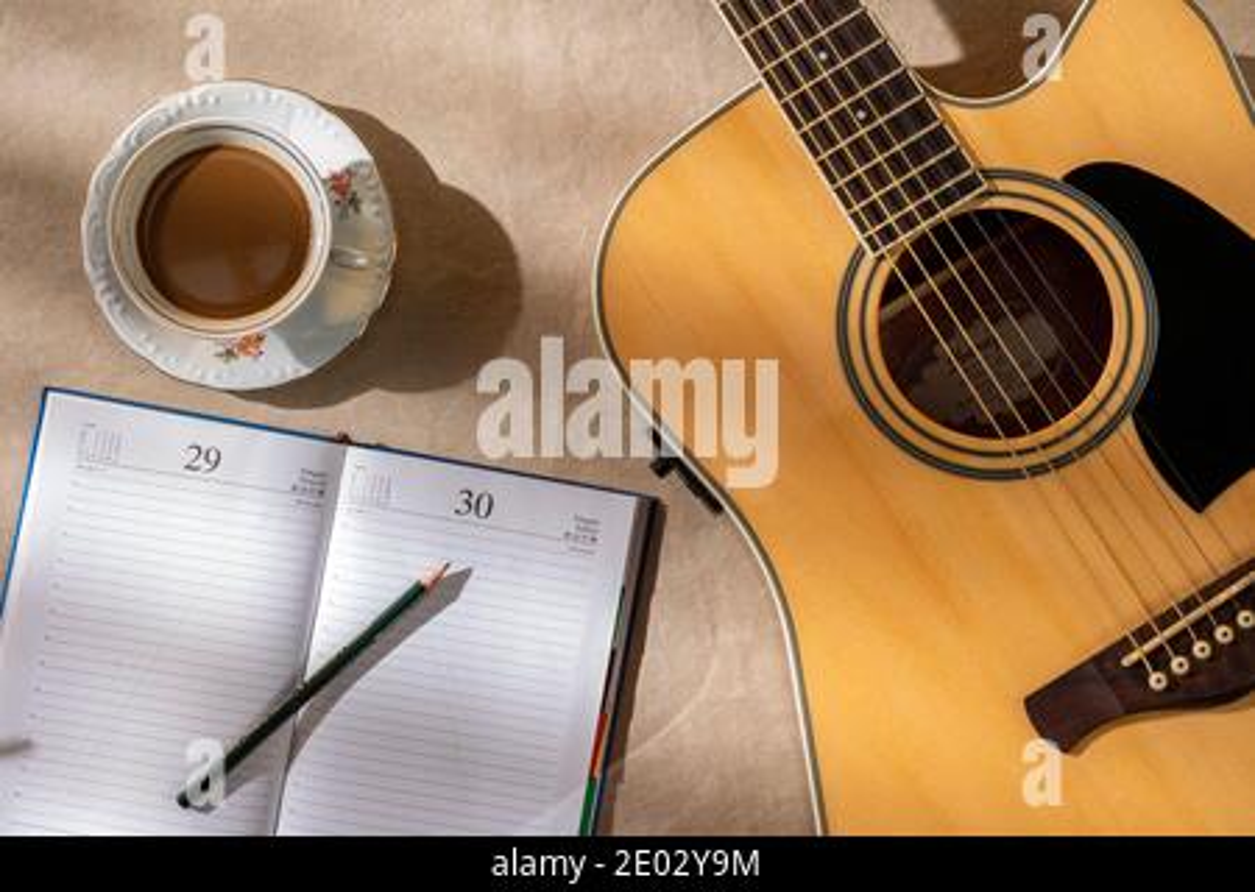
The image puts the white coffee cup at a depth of 0.920 m.
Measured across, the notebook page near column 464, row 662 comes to 0.139 m.
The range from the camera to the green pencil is 0.940 m.
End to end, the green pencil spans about 0.166 m.
